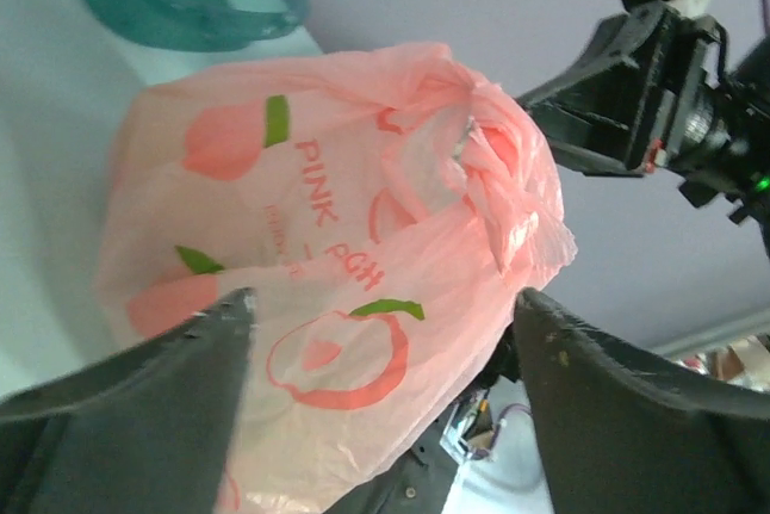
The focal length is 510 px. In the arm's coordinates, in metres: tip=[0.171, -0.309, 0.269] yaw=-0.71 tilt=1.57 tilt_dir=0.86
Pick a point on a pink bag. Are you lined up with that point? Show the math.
Pink bag: at (337, 183)
Spot straight below the gripper: (89, 486)
Error right in the image ≈ 0.044 m
Error up in the image ≈ 0.154 m
Image right, in the arm's axes = (cos(yaw), sin(yaw)) = (cos(-0.71), sin(-0.71)) = (0.758, -0.652)
Image up, in the arm's axes = (-sin(yaw), cos(yaw)) = (0.652, 0.758)
Move = error right · image right + error up · image up = 0.044 · (0.758, -0.652) + 0.154 · (0.652, 0.758) = (0.134, 0.088) m
New position = tip + move = (0.171, -0.309) + (0.134, 0.088) = (0.305, -0.221) m
Length of the move = √(0.134² + 0.088²) = 0.160 m
Lined up (within 0.02 m)? 0.160 ≥ 0.02, so no
